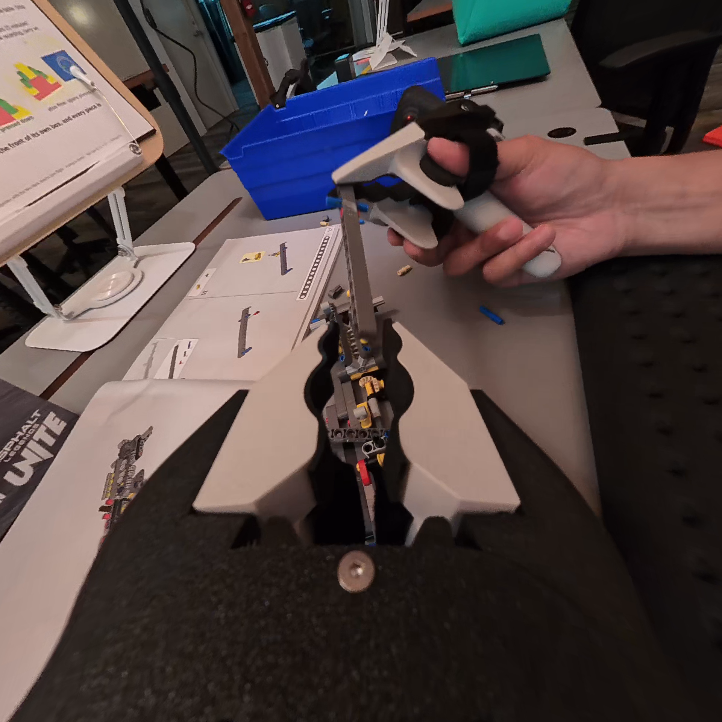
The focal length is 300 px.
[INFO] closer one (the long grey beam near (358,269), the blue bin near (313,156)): the long grey beam
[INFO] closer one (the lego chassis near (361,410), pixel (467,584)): pixel (467,584)
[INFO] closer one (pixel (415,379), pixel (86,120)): pixel (415,379)
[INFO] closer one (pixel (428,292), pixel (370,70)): pixel (428,292)
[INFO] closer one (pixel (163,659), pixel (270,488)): pixel (163,659)
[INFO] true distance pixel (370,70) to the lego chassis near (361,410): 133 cm
